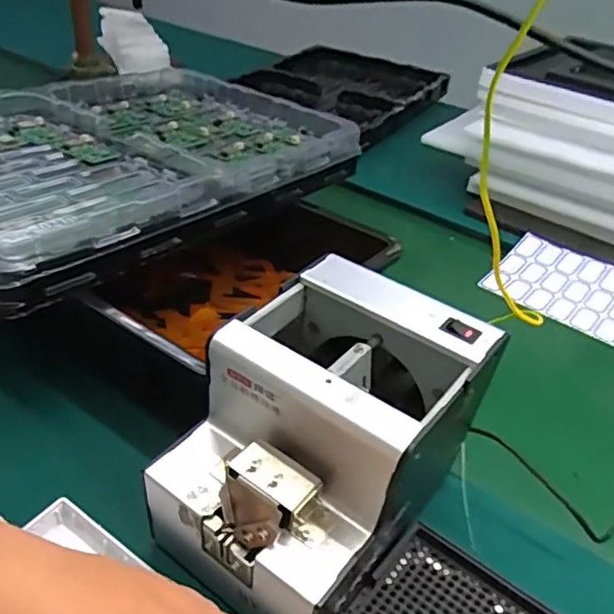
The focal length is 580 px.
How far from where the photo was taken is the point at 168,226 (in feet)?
1.700

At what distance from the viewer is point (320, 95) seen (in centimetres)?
131.3

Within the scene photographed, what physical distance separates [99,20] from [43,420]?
1.415m

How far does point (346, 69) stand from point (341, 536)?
53.28 inches

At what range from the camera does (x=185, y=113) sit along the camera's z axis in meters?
0.826

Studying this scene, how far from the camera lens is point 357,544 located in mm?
297

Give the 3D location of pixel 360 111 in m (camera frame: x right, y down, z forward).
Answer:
(0.102, -0.384, 1.252)

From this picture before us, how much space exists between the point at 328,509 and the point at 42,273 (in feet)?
0.869

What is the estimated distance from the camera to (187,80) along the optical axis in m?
0.951

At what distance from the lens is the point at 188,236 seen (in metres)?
0.542

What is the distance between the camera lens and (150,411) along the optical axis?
50.1cm

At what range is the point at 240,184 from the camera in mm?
598

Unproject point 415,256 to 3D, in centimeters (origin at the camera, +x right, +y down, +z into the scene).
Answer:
(14.4, -6.5, 82.8)

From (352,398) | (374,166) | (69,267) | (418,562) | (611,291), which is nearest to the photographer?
(352,398)

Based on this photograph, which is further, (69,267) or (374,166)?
(374,166)

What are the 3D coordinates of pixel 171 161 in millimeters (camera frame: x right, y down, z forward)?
(-145, -152, 635)

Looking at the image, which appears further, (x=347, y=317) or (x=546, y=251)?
(x=546, y=251)

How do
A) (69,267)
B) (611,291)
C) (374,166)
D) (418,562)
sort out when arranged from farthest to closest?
(374,166) > (611,291) > (69,267) > (418,562)

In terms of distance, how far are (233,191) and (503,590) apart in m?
0.415

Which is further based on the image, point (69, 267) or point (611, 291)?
point (611, 291)

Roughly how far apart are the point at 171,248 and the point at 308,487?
11.85 inches

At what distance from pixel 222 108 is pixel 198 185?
1.132 feet

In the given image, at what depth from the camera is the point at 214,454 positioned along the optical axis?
333mm
